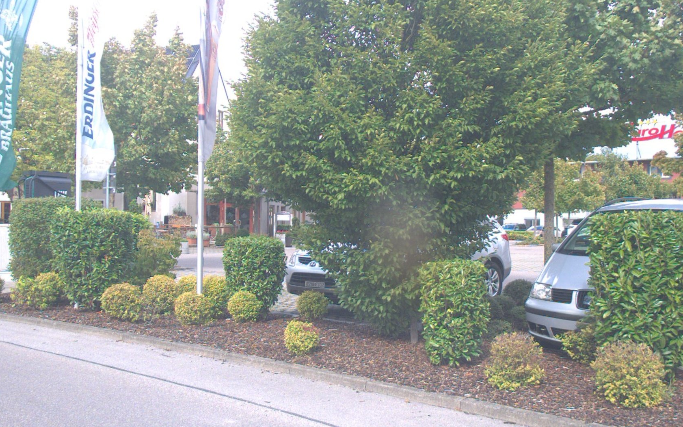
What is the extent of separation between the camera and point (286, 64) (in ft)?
21.6

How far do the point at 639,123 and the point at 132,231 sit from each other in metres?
7.92

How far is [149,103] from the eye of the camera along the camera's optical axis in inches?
678

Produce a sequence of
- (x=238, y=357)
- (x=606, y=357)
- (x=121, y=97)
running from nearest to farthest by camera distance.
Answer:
(x=606, y=357), (x=238, y=357), (x=121, y=97)

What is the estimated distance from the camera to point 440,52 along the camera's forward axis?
19.7 feet

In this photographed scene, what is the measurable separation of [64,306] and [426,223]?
793 cm

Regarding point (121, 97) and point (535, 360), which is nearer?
point (535, 360)

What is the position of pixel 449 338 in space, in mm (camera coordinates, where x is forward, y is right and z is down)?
(6156, 1011, 1118)

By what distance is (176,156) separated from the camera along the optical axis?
18.2 m

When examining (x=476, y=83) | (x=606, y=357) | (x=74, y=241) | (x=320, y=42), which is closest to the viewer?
(x=606, y=357)

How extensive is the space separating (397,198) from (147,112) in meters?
12.3

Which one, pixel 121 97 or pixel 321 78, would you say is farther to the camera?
pixel 121 97

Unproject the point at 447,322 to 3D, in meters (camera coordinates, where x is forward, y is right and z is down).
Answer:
(6.14, 0.99, 0.98)

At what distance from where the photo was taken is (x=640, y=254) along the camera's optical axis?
18.4ft

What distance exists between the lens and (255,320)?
8908mm

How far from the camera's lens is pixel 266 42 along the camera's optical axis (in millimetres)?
6645

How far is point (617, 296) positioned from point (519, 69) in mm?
2147

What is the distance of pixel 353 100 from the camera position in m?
6.11

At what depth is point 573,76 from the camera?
23.7ft

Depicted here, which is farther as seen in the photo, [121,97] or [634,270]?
[121,97]

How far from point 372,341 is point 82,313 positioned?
524cm

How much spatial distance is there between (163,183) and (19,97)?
5.82 m

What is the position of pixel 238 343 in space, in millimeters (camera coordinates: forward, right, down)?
(7845, -1229, 1483)
